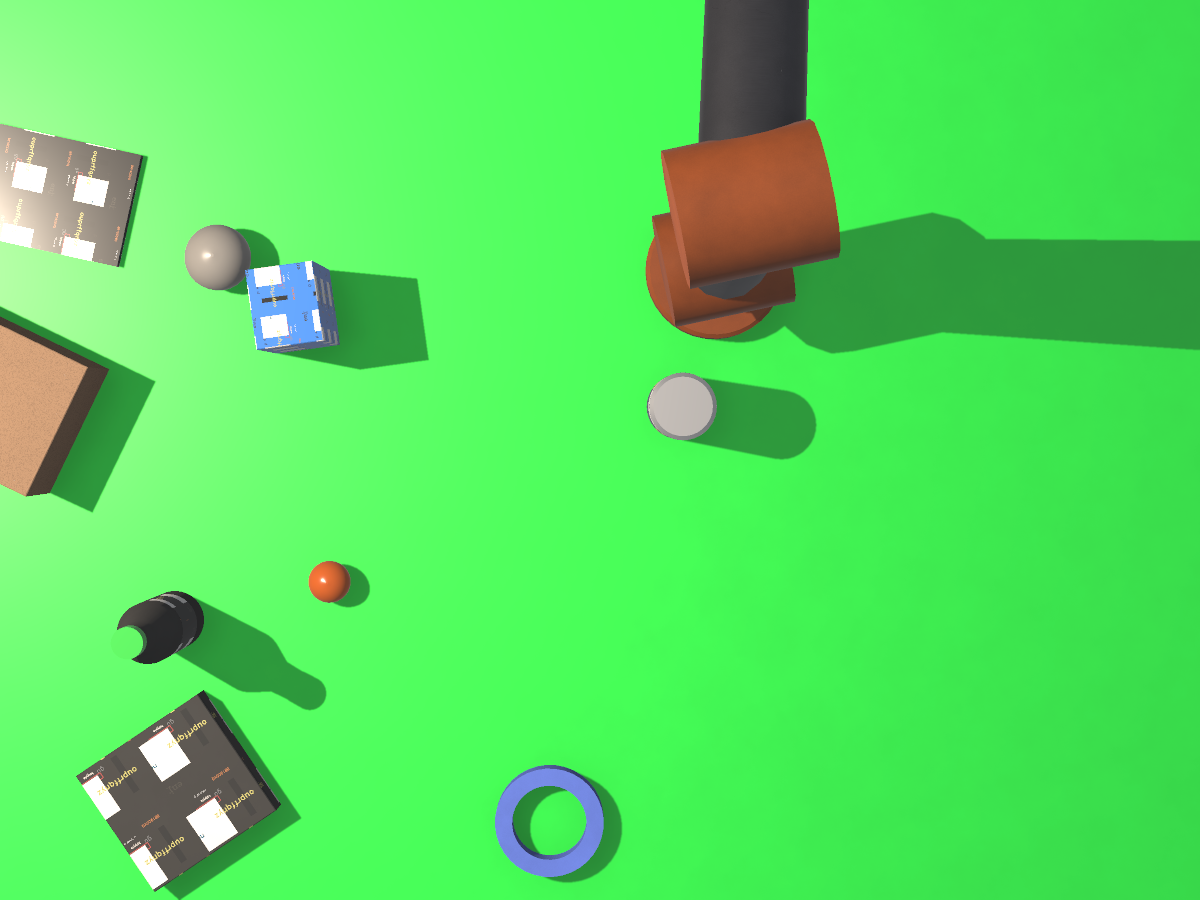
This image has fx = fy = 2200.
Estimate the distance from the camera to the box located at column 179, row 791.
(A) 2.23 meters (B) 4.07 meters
A
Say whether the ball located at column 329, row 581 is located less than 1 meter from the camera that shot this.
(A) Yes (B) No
B
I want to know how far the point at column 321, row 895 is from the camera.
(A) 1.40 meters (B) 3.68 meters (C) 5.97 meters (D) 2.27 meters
D
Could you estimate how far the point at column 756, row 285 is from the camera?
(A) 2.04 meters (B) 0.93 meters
A
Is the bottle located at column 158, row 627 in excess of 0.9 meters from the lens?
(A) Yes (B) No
A
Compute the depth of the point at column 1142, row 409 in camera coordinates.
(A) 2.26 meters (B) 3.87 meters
A
